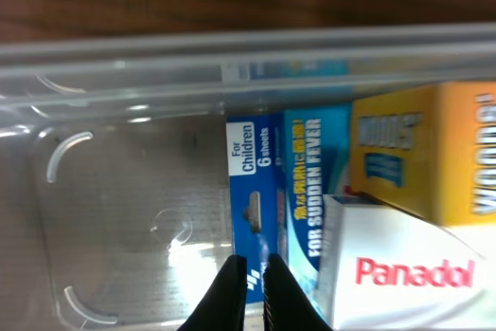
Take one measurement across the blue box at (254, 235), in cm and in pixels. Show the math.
Real size ≈ 9.6 cm
Edge pixels: (249, 117), (258, 301)
Apparent size = √((258 − 249)² + (301 − 117)²) = 184 px
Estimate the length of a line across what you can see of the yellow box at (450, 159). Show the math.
Real size ≈ 3.8 cm
Edge pixels: (450, 82), (450, 225)
Apparent size = 225 − 82 = 143 px
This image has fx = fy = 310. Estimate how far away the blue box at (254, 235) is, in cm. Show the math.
Depth = focal length × real size / apparent size = 310 × 9.6 / 184 = 16.2 cm
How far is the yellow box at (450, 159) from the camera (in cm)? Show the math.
Depth = focal length × real size / apparent size = 310 × 3.8 / 143 = 8.2 cm
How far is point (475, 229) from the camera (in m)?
0.12
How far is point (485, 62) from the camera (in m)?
0.17
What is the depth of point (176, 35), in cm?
14.9
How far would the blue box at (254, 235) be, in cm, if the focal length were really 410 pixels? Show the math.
Depth = focal length × real size / apparent size = 410 × 9.6 / 184 = 21.4 cm
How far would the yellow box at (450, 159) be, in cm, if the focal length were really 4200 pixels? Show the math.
Depth = focal length × real size / apparent size = 4200 × 3.8 / 143 = 111.6 cm
